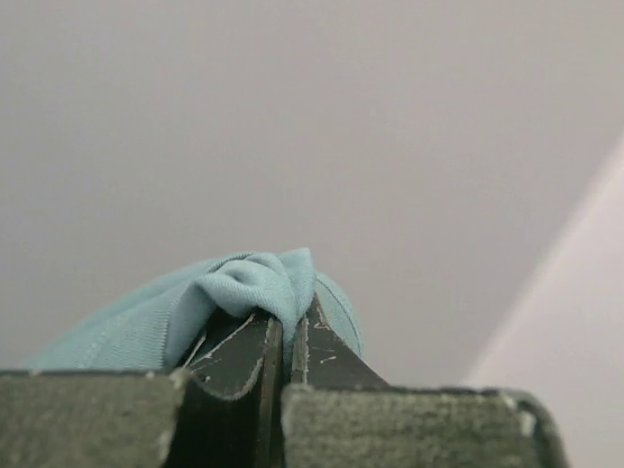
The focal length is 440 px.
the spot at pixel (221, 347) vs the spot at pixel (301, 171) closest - The spot at pixel (221, 347)
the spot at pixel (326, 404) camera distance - 32 millimeters
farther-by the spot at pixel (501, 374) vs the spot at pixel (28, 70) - 605 millimeters
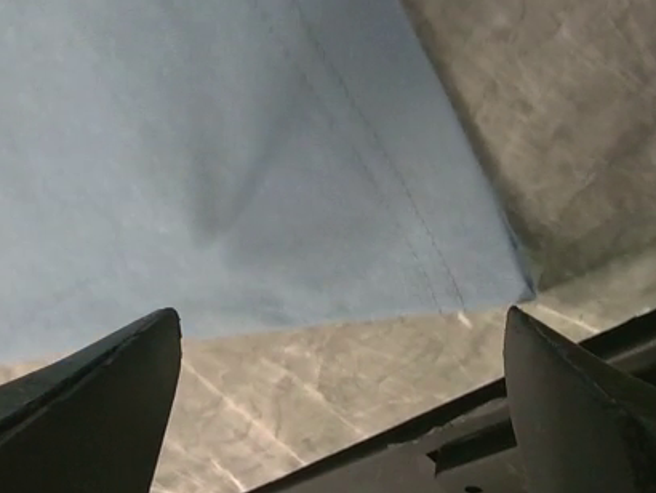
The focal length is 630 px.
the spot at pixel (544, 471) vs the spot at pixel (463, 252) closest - The spot at pixel (544, 471)
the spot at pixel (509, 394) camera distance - 139 millimeters
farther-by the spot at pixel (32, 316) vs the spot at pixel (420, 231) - 66 millimeters
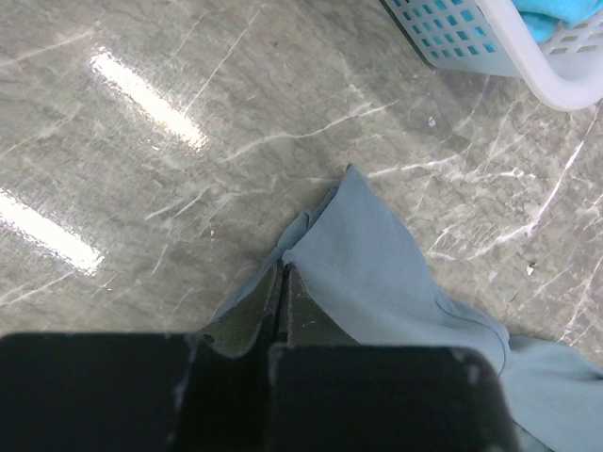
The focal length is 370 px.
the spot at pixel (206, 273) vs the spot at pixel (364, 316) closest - The spot at pixel (206, 273)
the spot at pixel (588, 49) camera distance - 192 millimeters
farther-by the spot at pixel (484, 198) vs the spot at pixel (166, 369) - 273 millimeters
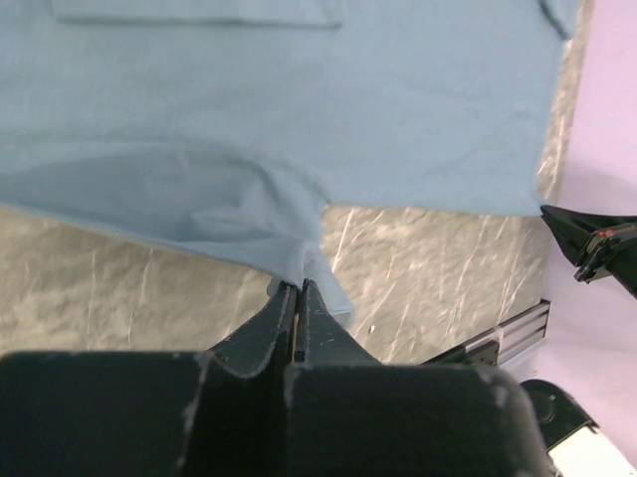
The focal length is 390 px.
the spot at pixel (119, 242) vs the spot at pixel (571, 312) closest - The spot at pixel (119, 242)
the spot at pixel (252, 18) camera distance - 250 millimeters
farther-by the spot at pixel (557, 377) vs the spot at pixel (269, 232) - 421 millimeters
